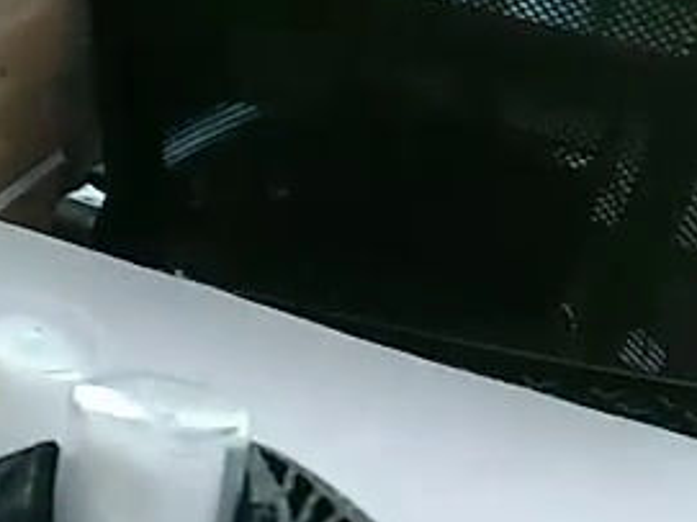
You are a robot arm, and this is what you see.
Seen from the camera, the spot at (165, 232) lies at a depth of 64.6 cm.
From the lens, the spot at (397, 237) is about 58.8 cm away.
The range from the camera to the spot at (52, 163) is 140.5 cm.
